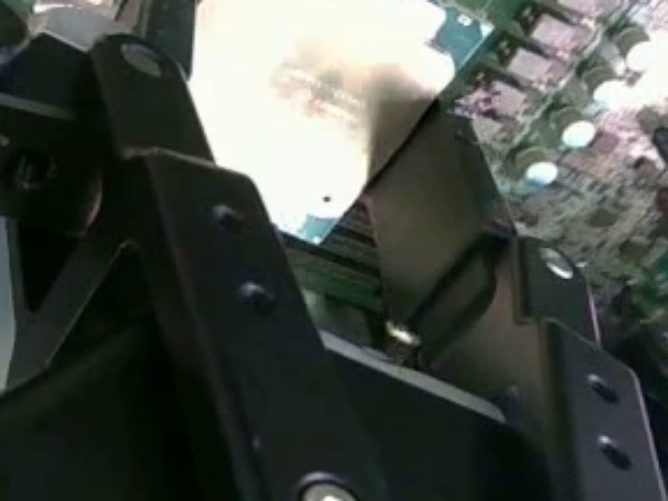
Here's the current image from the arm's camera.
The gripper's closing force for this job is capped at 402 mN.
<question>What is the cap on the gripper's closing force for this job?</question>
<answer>The closing force is capped at 402 mN.</answer>
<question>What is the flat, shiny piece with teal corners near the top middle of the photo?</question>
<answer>It looks like a computer processor (CPU).</answer>
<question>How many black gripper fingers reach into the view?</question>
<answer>Two fingers</answer>
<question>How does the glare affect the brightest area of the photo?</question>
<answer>The brightest area is overexposed, washing out most of its surface detail.</answer>
<question>Which is the far one, the cpu located at column 316, row 96 or the spot at pixel column 170, row 177?</question>
<answer>Of the cpu located at column 316, row 96 and the spot at pixel column 170, row 177, the more distant from the viewpoint is the cpu located at column 316, row 96.</answer>
